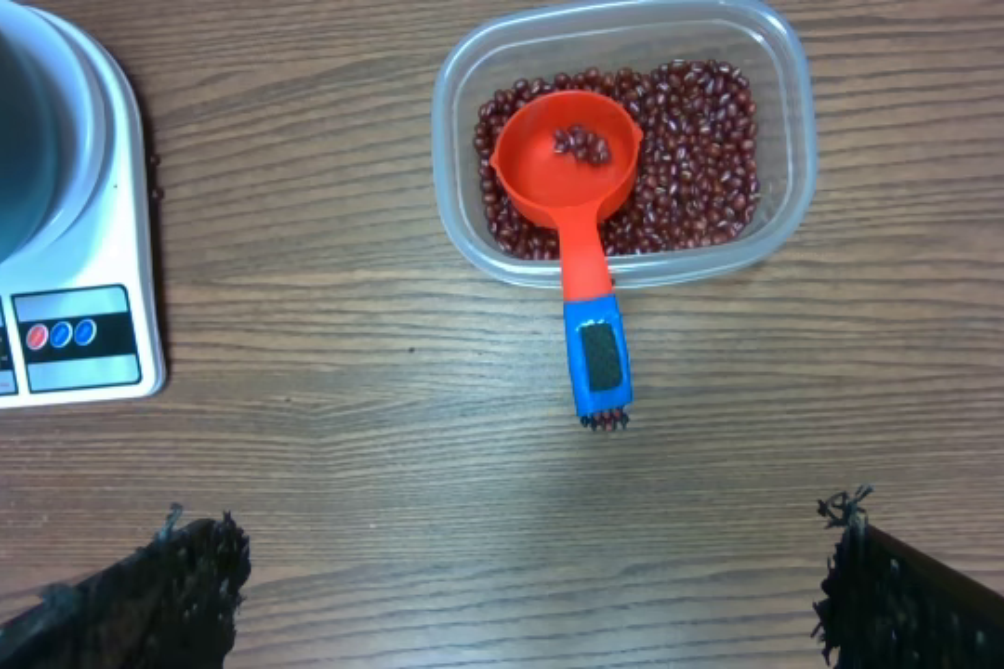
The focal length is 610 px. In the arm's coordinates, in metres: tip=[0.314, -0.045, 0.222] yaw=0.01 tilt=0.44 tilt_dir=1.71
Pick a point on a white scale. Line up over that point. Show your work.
White scale: pixel (54, 314)
Going straight down, the gripper lands at: (571, 400)
Error right in the image ≈ -0.283 m
Error up in the image ≈ 0.043 m
Image right, in the arm's axes = (cos(yaw), sin(yaw)) = (cos(0.01), sin(0.01)) = (1.000, 0.010)
Image up, in the arm's axes = (-sin(yaw), cos(yaw)) = (-0.010, 1.000)
Move = error right × image right + error up × image up = -0.283 × (1.000, 0.010) + 0.043 × (-0.010, 1.000) = (-0.283, 0.040) m
Goal = tip + move = (0.314, -0.045) + (-0.283, 0.040) = (0.031, -0.005) m
Distance to move = √((-0.283)² + 0.040²) = 0.286 m
Already lined up (within 0.02 m)? 0.286 ≥ 0.02, so no
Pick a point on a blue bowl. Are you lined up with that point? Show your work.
Blue bowl: pixel (4, 177)
Going straight down, the gripper lands at: (571, 400)
Error right in the image ≈ -0.249 m
Error up in the image ≈ 0.102 m
Image right, in the arm's axes = (cos(yaw), sin(yaw)) = (cos(0.01), sin(0.01)) = (1.000, 0.010)
Image up, in the arm's axes = (-sin(yaw), cos(yaw)) = (-0.010, 1.000)
Move = error right × image right + error up × image up = -0.249 × (1.000, 0.010) + 0.102 × (-0.010, 1.000) = (-0.250, 0.100) m
Goal = tip + move = (0.314, -0.045) + (-0.250, 0.100) = (0.064, 0.055) m
Distance to move = √((-0.250)² + 0.100²) = 0.269 m
Lined up (within 0.02 m)? 0.269 ≥ 0.02, so no
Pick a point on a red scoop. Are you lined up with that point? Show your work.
Red scoop: pixel (551, 175)
Going straight down, the gripper lands at: (571, 400)
Error right in the image ≈ -0.010 m
Error up in the image ≈ 0.112 m
Image right, in the arm's axes = (cos(yaw), sin(yaw)) = (cos(0.01), sin(0.01)) = (1.000, 0.010)
Image up, in the arm's axes = (-sin(yaw), cos(yaw)) = (-0.010, 1.000)
Move = error right × image right + error up × image up = -0.010 × (1.000, 0.010) + 0.112 × (-0.010, 1.000) = (-0.011, 0.112) m
Goal = tip + move = (0.314, -0.045) + (-0.011, 0.112) = (0.303, 0.067) m
Distance to move = √((-0.011)² + 0.112²) = 0.113 m
Lined up (within 0.02 m)? 0.113 ≥ 0.02, so no
